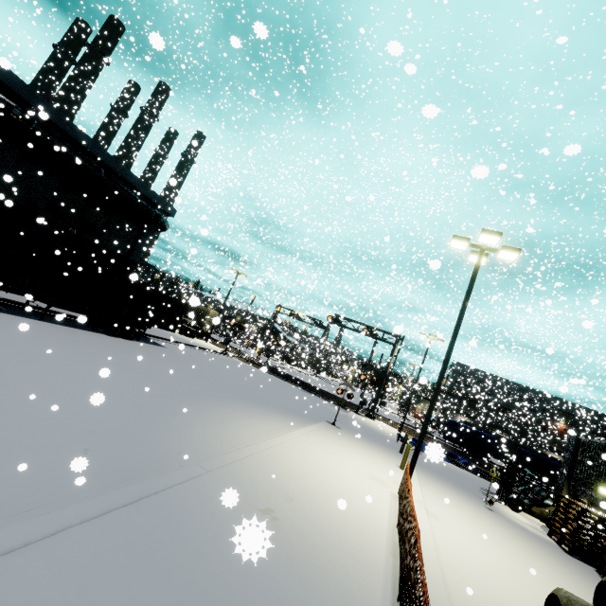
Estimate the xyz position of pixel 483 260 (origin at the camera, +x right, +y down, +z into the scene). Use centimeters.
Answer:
(767, -179, 1289)

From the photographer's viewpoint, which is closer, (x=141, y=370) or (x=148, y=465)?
(x=148, y=465)

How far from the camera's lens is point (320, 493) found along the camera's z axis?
779cm

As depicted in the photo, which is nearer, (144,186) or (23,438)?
(23,438)

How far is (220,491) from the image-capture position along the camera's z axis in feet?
19.5

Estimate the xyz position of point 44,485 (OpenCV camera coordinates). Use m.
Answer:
(-3.95, 2.78, 4.62)

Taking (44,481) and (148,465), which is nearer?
(44,481)

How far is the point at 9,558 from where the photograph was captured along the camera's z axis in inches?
122

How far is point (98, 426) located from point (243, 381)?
15487 millimetres

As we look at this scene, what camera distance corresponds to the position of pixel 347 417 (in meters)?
24.1

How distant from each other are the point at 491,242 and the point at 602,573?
41.7ft

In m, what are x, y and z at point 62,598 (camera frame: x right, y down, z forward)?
(-2.34, 2.87, 2.94)

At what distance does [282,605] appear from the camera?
12.8 feet

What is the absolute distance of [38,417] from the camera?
21.0 feet

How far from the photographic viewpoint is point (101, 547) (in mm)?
3652

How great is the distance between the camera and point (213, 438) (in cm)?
916

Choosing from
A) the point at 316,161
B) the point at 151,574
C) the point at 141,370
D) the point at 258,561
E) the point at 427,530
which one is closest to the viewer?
the point at 151,574

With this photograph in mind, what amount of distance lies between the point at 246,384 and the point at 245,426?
31.7ft

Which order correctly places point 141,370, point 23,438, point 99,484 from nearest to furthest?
point 99,484 → point 23,438 → point 141,370

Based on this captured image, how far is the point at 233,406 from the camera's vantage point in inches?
546

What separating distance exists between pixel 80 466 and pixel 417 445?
1037cm

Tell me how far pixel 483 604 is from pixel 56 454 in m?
8.83

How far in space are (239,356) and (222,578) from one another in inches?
1355
